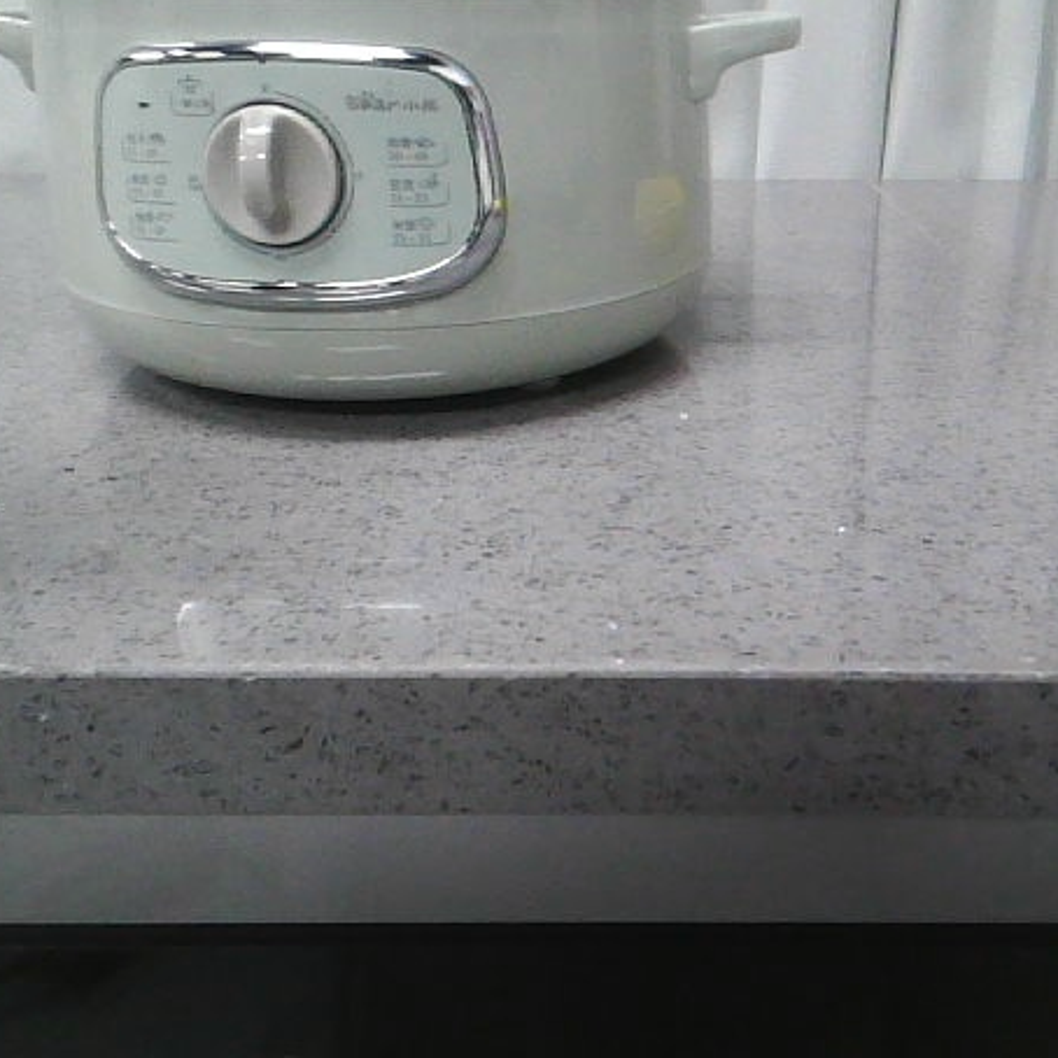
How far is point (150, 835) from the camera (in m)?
0.29
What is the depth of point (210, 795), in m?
0.26
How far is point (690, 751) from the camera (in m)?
0.26
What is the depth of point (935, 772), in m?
0.26
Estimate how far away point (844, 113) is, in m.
0.81
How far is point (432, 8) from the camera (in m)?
0.32
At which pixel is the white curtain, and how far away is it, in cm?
(907, 61), 80.1 cm
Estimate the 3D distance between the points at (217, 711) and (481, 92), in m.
0.19
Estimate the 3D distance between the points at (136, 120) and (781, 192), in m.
0.57
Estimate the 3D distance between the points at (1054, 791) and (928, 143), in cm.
65.8
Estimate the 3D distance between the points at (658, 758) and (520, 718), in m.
0.03
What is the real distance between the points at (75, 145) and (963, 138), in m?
0.65
